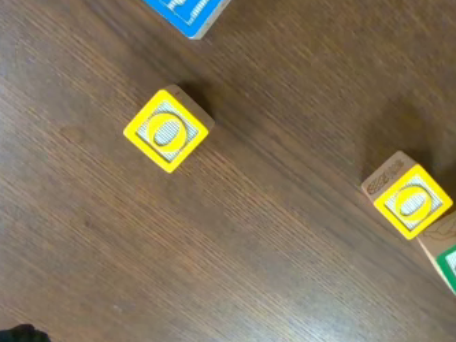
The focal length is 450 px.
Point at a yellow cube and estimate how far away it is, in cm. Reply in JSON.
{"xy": [167, 129], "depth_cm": 21.3}
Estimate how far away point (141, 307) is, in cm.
27.8
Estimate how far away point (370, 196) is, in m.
0.23
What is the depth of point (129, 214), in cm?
25.8
